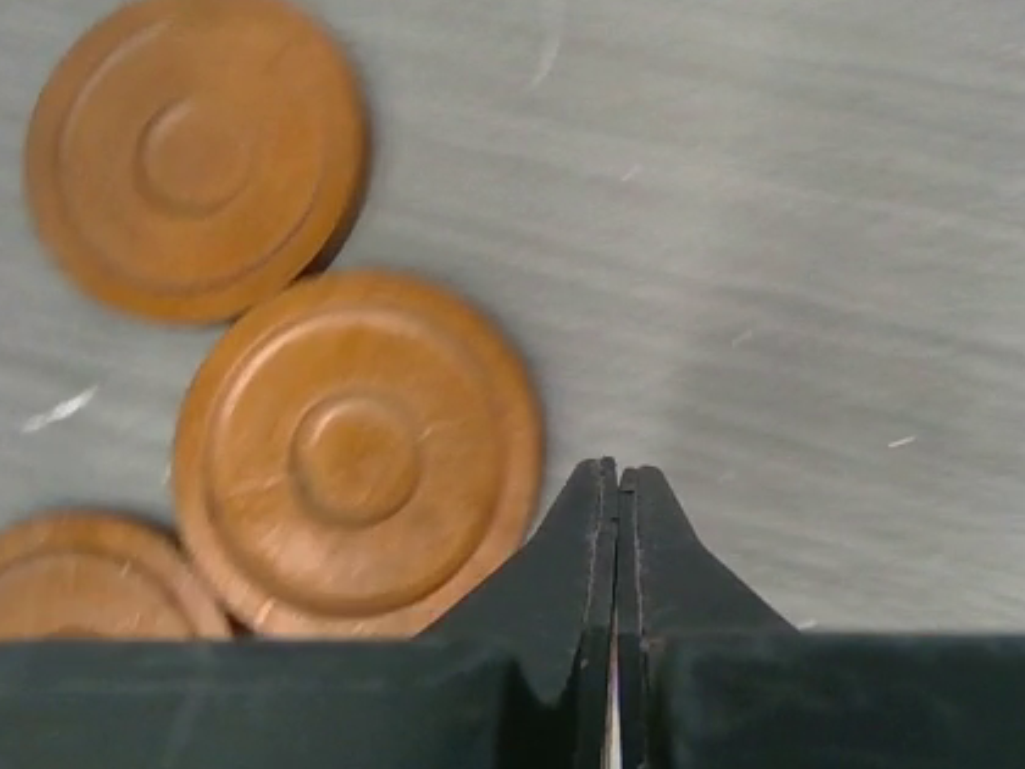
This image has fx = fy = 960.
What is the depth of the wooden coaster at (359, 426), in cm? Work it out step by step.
Physical size ≈ 10.9 cm
Edges: (174, 454), (540, 454)
Size in the image = 540 − 174 = 366 px
Distance from the camera = focal length × physical size ÷ size in the image = 960 × 10.9 ÷ 366 = 28.6 cm
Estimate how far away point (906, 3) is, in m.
0.29
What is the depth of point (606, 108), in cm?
29.2
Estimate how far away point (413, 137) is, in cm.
29.7
